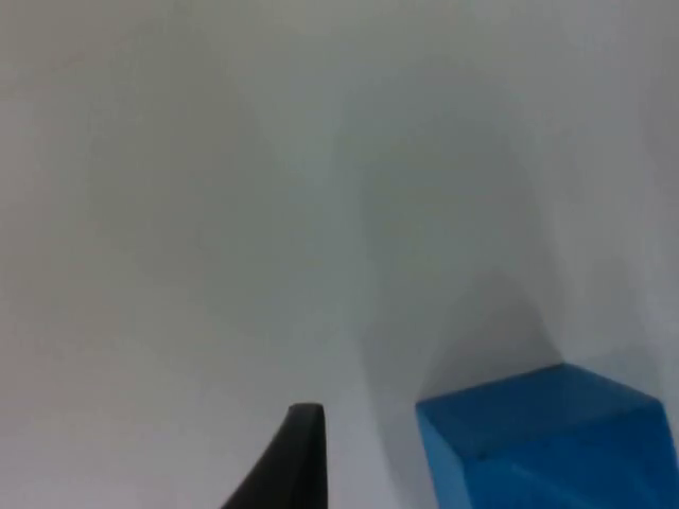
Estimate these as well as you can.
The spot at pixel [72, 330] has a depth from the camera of 18.2 centimetres.
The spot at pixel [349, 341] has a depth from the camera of 18.8 centimetres.
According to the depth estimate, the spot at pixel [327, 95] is 18.9 centimetres from the camera.
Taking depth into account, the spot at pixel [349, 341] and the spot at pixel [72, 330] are 7.7 centimetres apart.
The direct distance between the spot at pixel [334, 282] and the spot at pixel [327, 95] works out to 5.4 centimetres.
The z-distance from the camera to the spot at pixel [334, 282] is 18.8 centimetres.
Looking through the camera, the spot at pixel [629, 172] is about 19.7 centimetres away.
